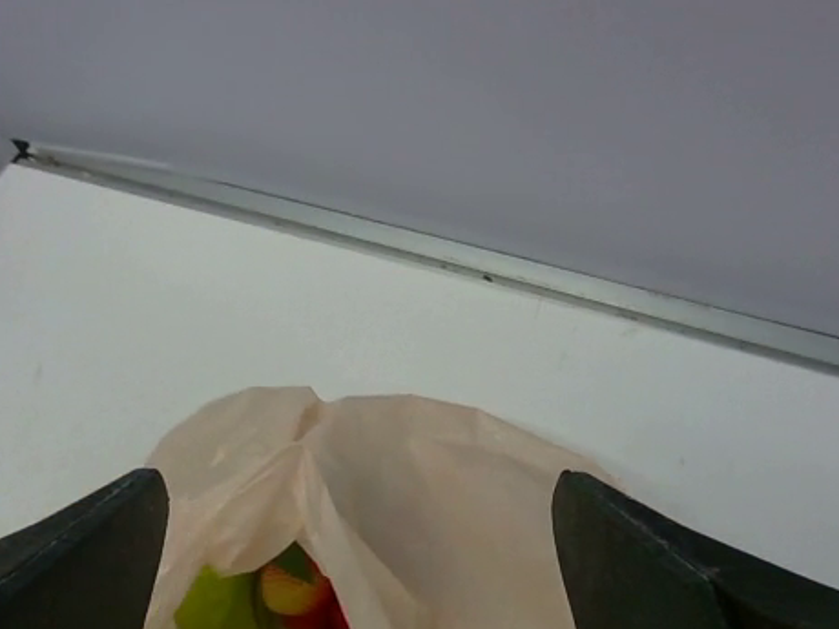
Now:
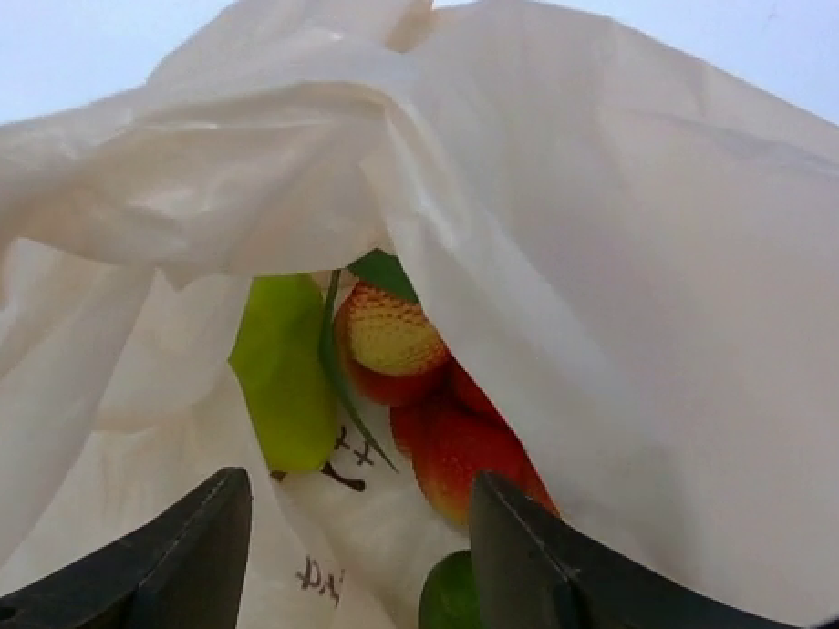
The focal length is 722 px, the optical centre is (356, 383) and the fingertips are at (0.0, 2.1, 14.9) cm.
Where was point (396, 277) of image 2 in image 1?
[297, 556]
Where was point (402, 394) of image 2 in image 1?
[308, 627]
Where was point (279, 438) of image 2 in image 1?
out of view
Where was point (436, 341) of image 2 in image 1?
[312, 593]
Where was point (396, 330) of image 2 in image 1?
[286, 587]
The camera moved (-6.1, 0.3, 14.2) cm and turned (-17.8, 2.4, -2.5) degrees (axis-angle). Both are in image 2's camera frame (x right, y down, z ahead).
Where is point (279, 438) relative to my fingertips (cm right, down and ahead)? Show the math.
Match in image 1: out of view, so can't triangulate
Depth ≈ 27.4 cm
Right of the camera = (x − centre x) × depth ÷ focal length = (279 − 356) × 27.4 ÷ 722 = -2.9 cm
Down from the camera = (y − centre y) × depth ÷ focal length = (438 − 383) × 27.4 ÷ 722 = 2.1 cm
Offset = (right, down, depth) − fingertips = (-2.9, 2.1, 27.4) − (0.0, 2.1, 14.9) = (-2.9, 0.0, 12.5) cm
Between the fingers? no
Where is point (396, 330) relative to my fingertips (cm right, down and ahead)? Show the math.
Match in image 1: (286, 587)
Lens distortion: small
Corrected for the turn = (286, 587) rotated by (17.8, -2.4, 2.5) degrees = (254, 354)
Parallax in x = 254 − 396 = -142 px
Pixels from centre = 254 − 356 = -102 px
Depth = (focal length × move right − pixels from centre × move ahead) ÷ parallax = (722 × (-6.1) − (-102) × 14.2) ÷ (-142) = (-4404.2 − (-1448.4)) ÷ (-142) = -2955.8 ÷ (-142) = 20.8 cm
Right of the camera = (x − centre x) × depth ÷ focal length = (396 − 356) × 20.8 ÷ 722 = 1.2 cm
Down from the camera = (y − centre y) × depth ÷ focal length = (330 − 383) × 20.8 ÷ 722 = -1.5 cm
Offset = (right, down, depth) − fingertips = (1.2, -1.5, 20.8) − (0.0, 2.1, 14.9) = (1.2, -3.6, 5.9) cm
Between the fingers? no
